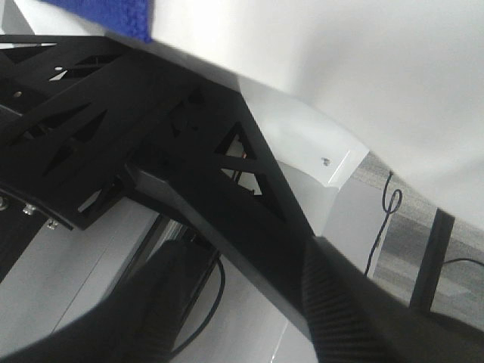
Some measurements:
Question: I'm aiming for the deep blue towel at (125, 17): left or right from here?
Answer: Left

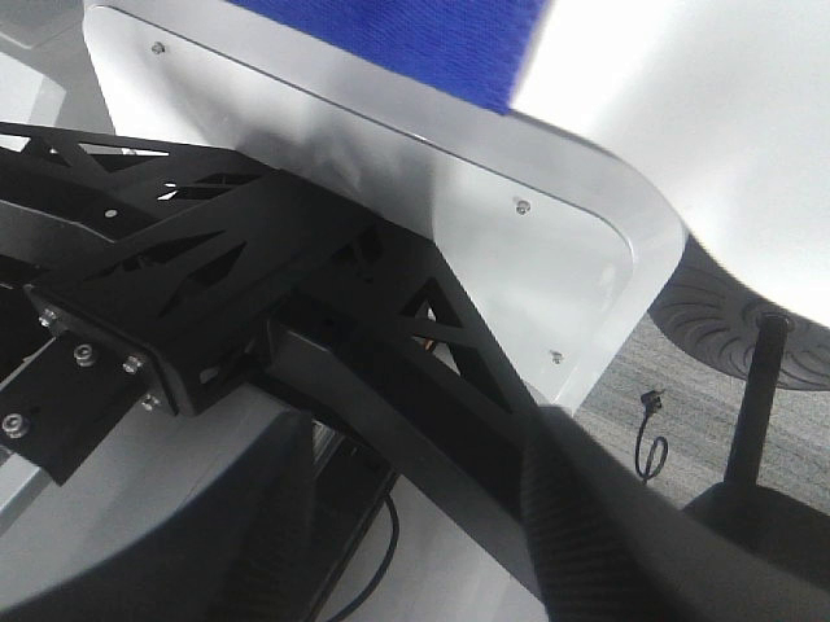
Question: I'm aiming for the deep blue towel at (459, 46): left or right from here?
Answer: Right

